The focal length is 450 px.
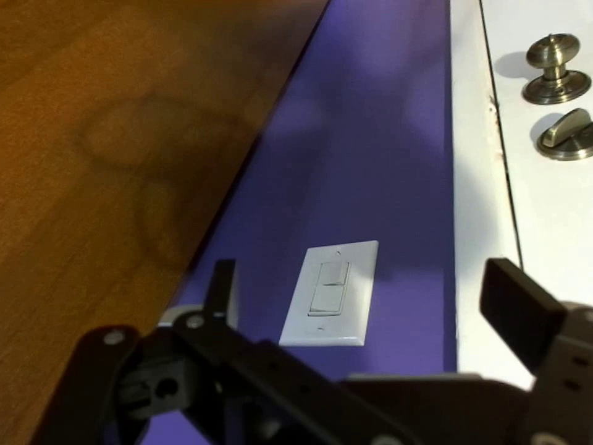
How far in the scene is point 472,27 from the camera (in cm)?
73.8

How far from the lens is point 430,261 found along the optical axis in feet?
1.38

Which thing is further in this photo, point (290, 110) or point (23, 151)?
point (290, 110)

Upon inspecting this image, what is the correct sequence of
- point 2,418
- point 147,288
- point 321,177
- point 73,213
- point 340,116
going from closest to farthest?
point 2,418 → point 73,213 → point 147,288 → point 321,177 → point 340,116

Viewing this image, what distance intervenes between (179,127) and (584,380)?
1.702 feet

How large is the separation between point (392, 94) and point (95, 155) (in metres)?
0.45

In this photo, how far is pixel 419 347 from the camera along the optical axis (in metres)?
0.36

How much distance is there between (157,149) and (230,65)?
0.24 meters

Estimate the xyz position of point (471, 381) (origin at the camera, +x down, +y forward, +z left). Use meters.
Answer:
(0.033, 0.097, -0.037)

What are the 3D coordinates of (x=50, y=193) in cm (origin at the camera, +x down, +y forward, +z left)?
(-2.4, 37.5, 20.9)

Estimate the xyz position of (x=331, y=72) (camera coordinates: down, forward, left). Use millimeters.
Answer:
(-281, 852, -64)

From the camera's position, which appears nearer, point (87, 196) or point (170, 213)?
point (87, 196)

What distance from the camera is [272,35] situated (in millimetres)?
838

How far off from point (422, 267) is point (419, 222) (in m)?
0.06

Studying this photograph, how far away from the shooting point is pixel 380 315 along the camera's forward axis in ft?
1.30

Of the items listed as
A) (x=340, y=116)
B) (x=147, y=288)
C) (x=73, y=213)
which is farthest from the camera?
(x=340, y=116)

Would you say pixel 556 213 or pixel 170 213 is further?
pixel 170 213

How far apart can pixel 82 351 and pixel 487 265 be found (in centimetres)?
13.0

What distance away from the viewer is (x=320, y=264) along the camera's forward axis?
474 mm

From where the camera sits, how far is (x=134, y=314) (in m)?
0.45

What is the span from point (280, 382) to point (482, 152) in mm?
464

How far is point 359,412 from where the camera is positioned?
76 mm

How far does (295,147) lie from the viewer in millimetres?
684
